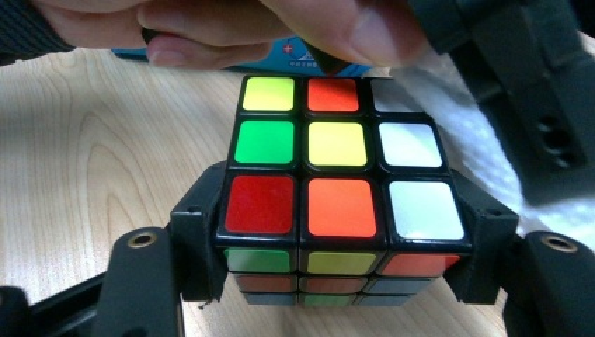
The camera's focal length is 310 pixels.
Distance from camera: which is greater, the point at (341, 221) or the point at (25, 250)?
The point at (25, 250)
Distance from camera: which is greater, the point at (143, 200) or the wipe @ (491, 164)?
The point at (143, 200)
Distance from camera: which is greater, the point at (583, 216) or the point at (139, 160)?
The point at (139, 160)
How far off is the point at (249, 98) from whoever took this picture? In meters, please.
0.087 meters
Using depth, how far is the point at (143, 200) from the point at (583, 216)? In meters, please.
0.173 meters
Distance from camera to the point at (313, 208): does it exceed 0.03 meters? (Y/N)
Y
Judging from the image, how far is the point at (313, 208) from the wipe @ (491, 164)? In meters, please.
0.050 meters
